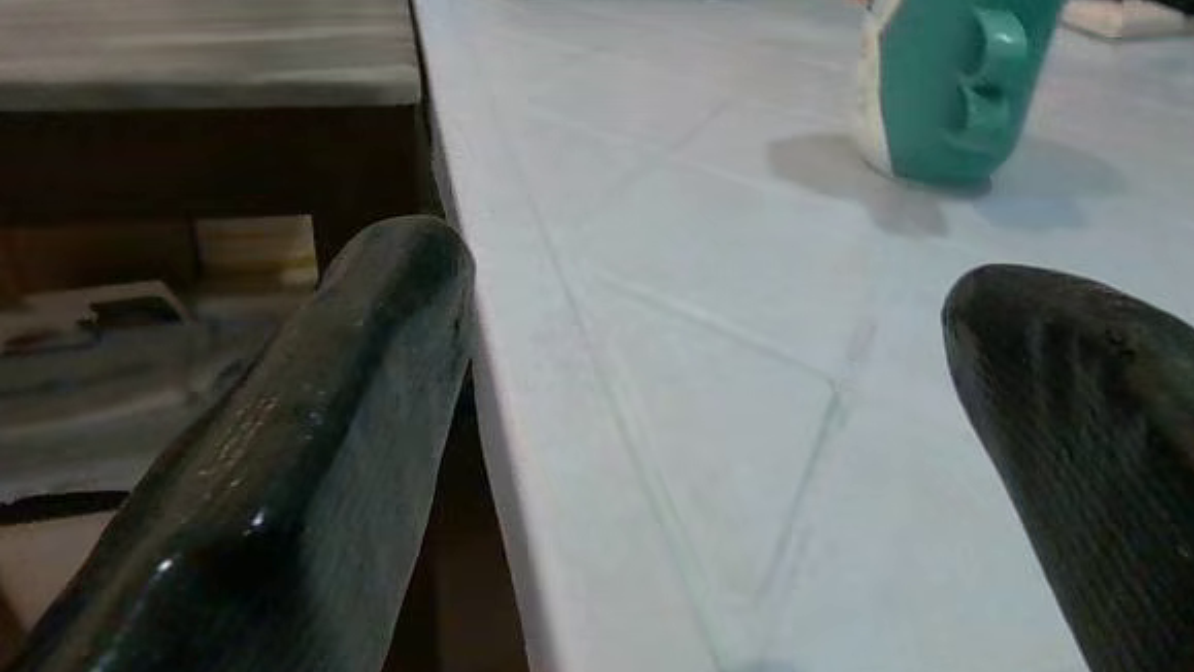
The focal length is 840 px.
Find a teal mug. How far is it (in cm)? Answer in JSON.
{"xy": [959, 25], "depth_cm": 33.2}
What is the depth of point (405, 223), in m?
0.096
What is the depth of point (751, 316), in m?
0.276
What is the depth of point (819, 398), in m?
0.241
